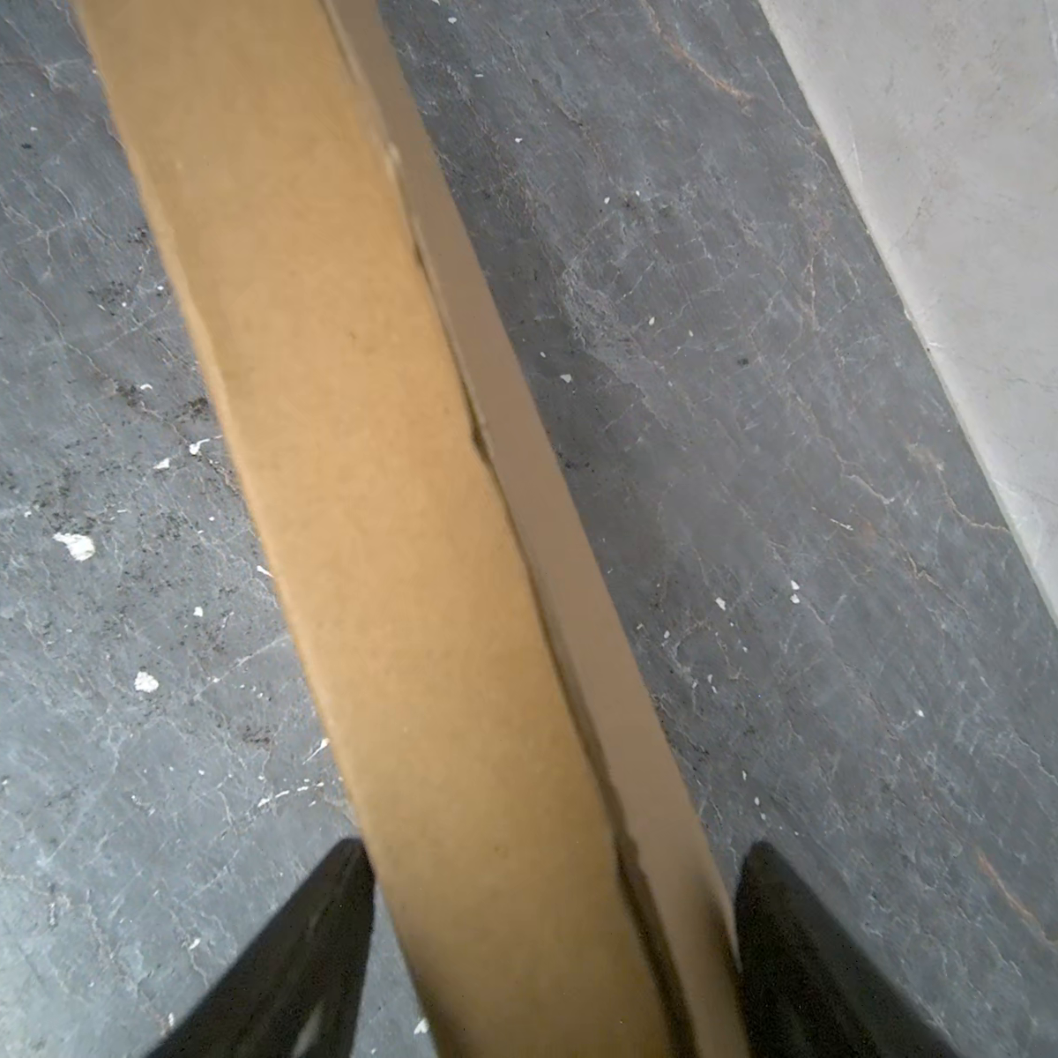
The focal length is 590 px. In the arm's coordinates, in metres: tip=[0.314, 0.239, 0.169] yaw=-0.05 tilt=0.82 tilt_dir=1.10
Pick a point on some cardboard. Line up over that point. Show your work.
Cardboard: at (555, 897)
Spot straight below the gripper: (550, 871)
Offset right in the picture ≈ -0.006 m
Offset up in the picture ≈ 0.001 m
Picture right, in the arm's axes = (cos(yaw), sin(yaw)) = (cos(-0.05), sin(-0.05)) = (0.999, -0.050)
Picture up, in the arm's axes = (-sin(yaw), cos(yaw)) = (0.050, 0.999)
Move = offset right × picture right + offset up × picture up = -0.006 × (0.999, -0.050) + 0.001 × (0.050, 0.999) = (-0.006, 0.001) m
Goal = tip + move = (0.314, 0.239) + (-0.006, 0.001) = (0.308, 0.240) m
Distance to move = √((-0.006)² + 0.001²) = 0.006 m
Lined up before the move (within 0.02 m)? 0.006 < 0.02, so yes
